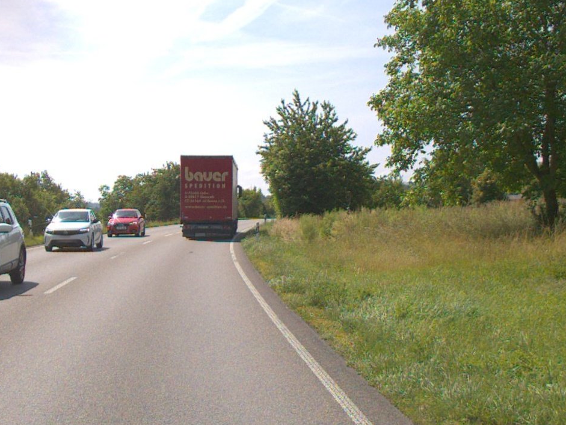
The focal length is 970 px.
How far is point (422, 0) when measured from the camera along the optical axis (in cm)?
2788

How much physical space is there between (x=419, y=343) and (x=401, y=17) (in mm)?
22367

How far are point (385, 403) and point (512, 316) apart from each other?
193 inches

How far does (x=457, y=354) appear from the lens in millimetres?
9050

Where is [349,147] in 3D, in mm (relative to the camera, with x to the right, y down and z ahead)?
(4746, -4436, 70784)

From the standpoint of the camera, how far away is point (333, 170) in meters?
67.7

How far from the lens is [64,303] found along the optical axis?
606 inches

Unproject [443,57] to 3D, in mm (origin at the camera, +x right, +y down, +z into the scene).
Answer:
(4348, -4020, 27051)

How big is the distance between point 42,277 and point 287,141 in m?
47.8

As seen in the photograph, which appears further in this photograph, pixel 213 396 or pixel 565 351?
pixel 565 351

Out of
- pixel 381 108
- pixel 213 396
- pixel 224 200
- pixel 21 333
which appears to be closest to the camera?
pixel 213 396

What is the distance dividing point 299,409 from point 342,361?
253 cm

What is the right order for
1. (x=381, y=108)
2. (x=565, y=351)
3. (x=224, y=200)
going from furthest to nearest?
1. (x=224, y=200)
2. (x=381, y=108)
3. (x=565, y=351)

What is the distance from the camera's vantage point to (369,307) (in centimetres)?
1382

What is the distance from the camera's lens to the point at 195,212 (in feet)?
152

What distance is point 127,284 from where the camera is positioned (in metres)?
19.6

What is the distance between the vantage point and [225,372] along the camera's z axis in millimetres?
9310

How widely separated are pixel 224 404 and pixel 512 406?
7.13 ft

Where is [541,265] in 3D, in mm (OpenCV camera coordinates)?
(5197, 1030, 20349)

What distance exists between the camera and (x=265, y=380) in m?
8.85

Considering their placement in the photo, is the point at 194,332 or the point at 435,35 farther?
the point at 435,35

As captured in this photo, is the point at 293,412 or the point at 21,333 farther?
the point at 21,333

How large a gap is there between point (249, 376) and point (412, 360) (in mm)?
1548
